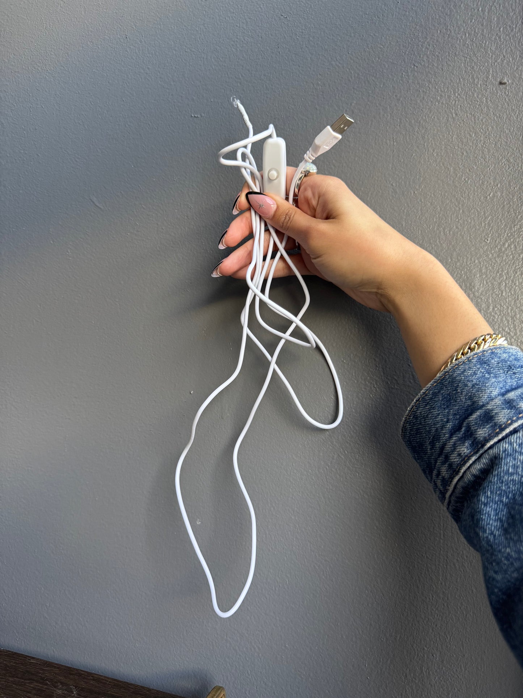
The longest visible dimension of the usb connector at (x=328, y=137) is four centimetres.
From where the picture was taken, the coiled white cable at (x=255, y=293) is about thirty-eight centimetres away.
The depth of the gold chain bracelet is thirty-three centimetres.
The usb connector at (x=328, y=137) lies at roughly thirty-five centimetres from the camera.
